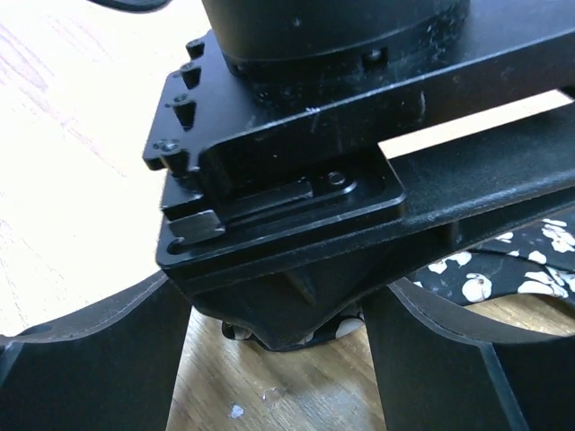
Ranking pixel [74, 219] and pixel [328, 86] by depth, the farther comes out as pixel [74, 219].
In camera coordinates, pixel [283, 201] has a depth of 7 centimetres.
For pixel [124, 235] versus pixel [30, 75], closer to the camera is pixel [124, 235].
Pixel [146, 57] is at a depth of 28 centimetres.
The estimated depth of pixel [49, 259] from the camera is 18 centimetres.
